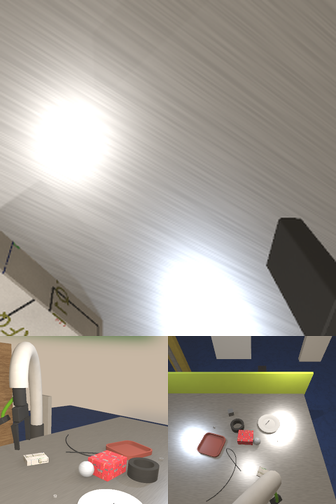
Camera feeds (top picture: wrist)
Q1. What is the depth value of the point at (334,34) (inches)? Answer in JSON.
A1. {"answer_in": 5.6}

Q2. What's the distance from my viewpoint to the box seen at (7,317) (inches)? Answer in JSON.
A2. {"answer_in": 5.9}

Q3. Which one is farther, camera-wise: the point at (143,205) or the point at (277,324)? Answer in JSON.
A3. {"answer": "point at (277,324)"}

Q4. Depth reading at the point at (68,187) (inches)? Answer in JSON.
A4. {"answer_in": 5.9}

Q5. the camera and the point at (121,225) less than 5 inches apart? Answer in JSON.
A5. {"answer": false}

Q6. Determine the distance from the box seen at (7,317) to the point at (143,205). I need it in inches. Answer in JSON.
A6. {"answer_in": 3.1}

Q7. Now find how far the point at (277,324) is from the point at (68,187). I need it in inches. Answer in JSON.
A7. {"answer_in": 5.9}

